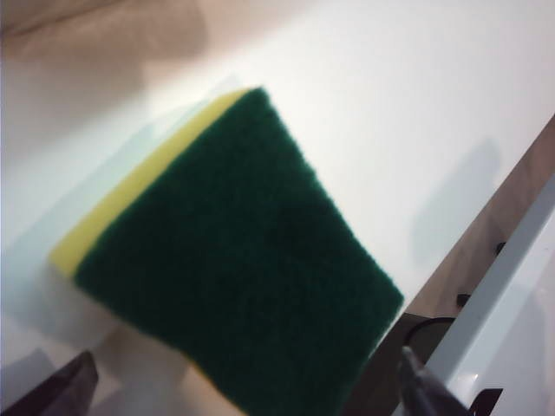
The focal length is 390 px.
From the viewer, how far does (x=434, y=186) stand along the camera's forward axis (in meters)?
0.22

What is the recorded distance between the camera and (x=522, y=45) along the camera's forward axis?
0.877 ft

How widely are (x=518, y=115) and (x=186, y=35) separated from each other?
240mm

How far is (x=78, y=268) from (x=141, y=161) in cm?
4.2

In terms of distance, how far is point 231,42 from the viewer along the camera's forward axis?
0.445 feet

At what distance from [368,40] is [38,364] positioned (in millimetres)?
172

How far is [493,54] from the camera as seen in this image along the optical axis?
0.803 feet

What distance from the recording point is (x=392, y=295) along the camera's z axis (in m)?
0.15

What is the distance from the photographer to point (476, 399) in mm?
265

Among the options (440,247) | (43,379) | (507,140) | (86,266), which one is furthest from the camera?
(507,140)

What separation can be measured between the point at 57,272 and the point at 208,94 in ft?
0.23

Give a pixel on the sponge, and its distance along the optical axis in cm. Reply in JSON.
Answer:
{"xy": [235, 277], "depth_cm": 10.9}

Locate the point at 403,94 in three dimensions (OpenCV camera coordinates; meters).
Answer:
(0.058, -0.056, 0.194)

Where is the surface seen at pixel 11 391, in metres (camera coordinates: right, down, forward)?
(-0.072, 0.048, 0.104)

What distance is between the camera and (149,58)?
0.12 metres

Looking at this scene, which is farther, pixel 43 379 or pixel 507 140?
pixel 507 140

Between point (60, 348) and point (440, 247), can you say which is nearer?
point (60, 348)

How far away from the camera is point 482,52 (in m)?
0.24
